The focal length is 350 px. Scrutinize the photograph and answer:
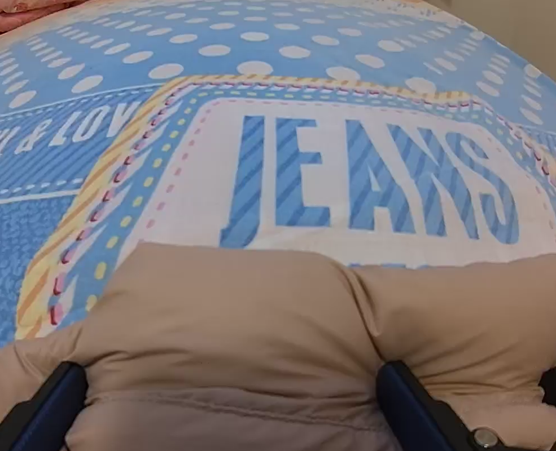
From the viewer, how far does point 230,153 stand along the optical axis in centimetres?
19.0

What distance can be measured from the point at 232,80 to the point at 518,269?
9.20 inches

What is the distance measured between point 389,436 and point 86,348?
0.309ft

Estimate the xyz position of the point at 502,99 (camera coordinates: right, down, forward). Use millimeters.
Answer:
(250, -144, 306)

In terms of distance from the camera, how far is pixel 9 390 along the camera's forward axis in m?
0.08

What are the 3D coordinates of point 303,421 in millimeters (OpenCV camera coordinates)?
(8, 50, 79)

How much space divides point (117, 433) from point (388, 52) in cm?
40.5

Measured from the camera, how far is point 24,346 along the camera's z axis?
3.81 inches

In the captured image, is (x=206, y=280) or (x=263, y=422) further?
(x=206, y=280)

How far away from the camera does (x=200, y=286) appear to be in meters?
0.10

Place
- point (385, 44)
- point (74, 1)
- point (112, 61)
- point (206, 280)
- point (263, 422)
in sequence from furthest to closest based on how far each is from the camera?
point (74, 1), point (385, 44), point (112, 61), point (206, 280), point (263, 422)

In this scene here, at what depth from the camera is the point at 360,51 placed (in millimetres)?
334

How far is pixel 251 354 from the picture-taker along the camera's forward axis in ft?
0.28

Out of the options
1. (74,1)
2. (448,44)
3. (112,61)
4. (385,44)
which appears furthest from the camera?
(74,1)

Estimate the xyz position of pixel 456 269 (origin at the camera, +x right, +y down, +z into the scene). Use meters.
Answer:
(0.067, 0.014, 0.116)

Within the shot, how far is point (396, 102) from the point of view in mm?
251

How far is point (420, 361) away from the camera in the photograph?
0.334 ft

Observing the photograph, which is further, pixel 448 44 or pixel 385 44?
pixel 448 44

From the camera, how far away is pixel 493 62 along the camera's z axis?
0.41 meters

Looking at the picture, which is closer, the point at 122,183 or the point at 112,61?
the point at 122,183

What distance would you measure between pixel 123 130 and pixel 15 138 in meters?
0.10

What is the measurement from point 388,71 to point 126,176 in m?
0.26
